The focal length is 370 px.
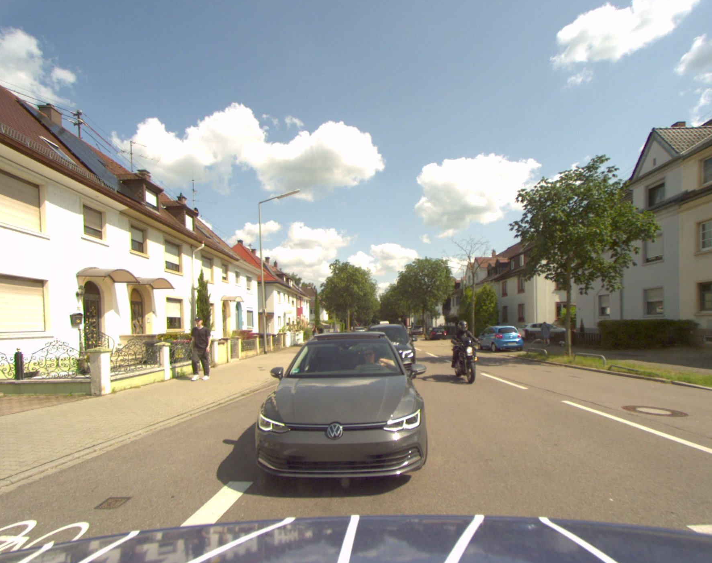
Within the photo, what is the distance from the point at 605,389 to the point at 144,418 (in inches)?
415

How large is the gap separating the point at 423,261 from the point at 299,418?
46.4 meters

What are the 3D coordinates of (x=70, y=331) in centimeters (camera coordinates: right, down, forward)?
(-921, 163, 1170)

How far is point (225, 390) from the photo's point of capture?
9.17m

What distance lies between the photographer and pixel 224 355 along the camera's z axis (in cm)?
1416

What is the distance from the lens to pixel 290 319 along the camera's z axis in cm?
4726

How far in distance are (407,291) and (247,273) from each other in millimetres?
24707

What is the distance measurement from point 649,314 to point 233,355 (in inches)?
916

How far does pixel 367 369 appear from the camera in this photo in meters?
5.21

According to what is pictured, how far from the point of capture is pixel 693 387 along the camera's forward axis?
8.78 metres

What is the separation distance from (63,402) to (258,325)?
25.2m

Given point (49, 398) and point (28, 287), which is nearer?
point (49, 398)

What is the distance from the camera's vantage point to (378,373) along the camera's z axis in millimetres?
5152

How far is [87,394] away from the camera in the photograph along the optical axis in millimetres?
7511

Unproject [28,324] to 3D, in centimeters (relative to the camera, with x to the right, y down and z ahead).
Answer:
(-945, 126, 1051)

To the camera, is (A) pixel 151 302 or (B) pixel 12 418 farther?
(A) pixel 151 302

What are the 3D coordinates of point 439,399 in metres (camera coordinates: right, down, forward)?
(1.84, 2.62, 7.88)

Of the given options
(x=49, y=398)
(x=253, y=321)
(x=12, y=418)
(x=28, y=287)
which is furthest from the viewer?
(x=253, y=321)

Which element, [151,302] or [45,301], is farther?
[151,302]

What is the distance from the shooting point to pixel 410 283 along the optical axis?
4816 cm

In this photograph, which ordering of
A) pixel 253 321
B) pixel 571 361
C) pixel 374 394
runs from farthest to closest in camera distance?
1. pixel 253 321
2. pixel 571 361
3. pixel 374 394

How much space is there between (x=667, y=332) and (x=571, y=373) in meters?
10.3

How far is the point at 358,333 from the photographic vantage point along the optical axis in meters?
48.2
